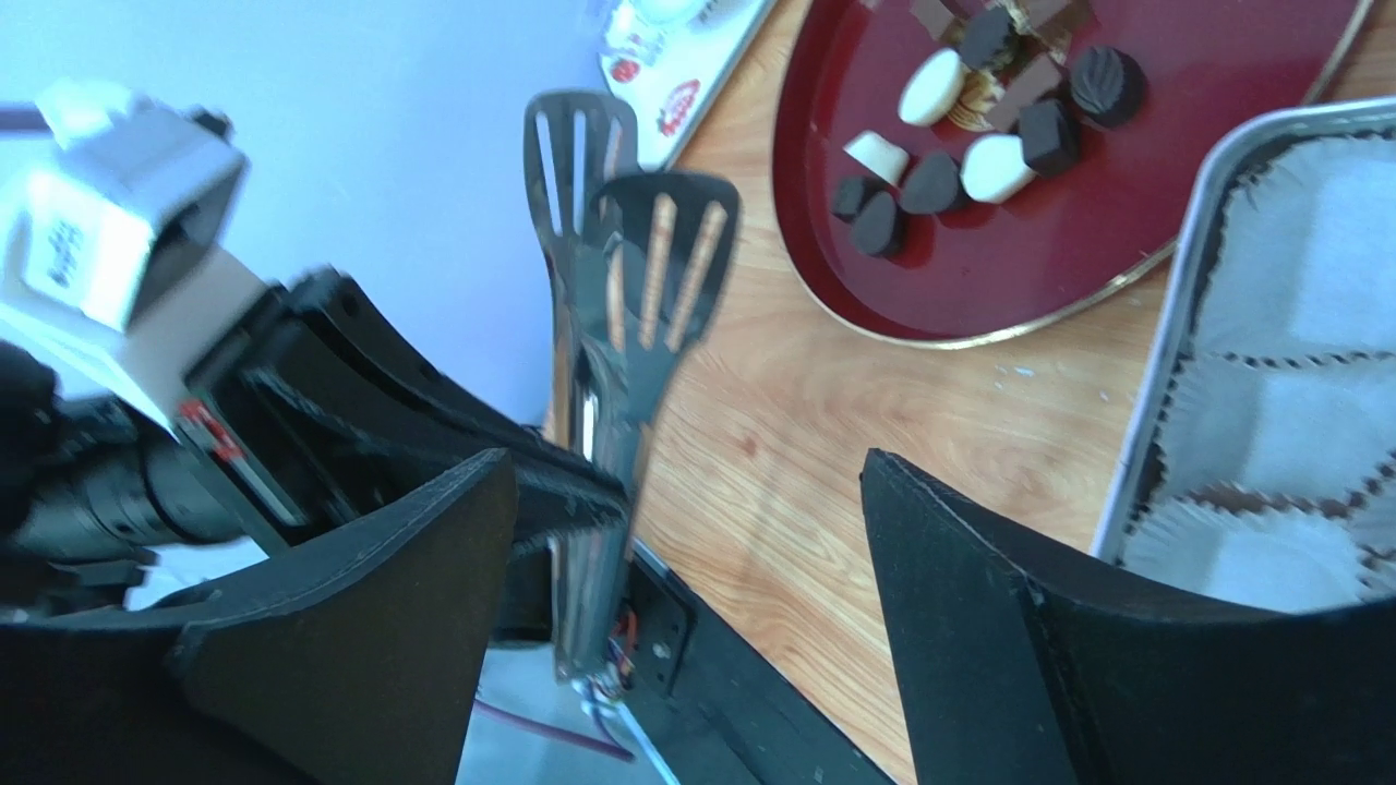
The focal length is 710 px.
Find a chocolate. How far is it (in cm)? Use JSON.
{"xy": [1107, 74], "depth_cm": 29.0}
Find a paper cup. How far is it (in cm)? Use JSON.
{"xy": [1301, 285], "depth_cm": 21.8}
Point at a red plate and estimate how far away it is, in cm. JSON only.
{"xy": [1000, 268], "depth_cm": 33.6}
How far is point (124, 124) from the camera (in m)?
0.162
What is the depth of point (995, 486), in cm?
32.7
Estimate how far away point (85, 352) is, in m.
0.175
